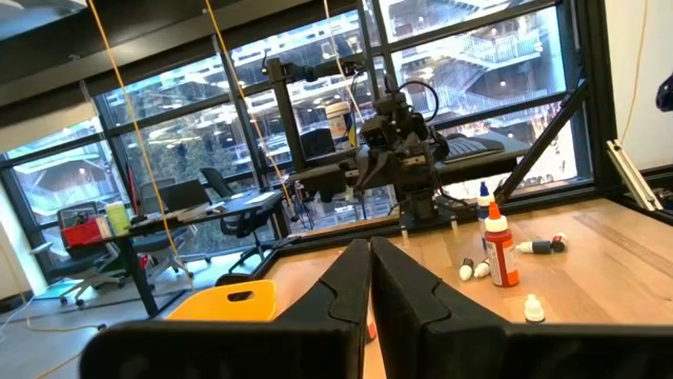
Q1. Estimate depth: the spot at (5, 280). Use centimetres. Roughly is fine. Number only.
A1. 383

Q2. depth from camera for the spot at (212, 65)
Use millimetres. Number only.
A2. 3263

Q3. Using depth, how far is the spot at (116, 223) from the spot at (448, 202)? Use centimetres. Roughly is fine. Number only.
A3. 240

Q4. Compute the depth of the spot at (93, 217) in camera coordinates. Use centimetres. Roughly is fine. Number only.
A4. 241

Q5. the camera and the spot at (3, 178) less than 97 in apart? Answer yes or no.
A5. no

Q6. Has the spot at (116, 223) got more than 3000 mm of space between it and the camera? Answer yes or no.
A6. no

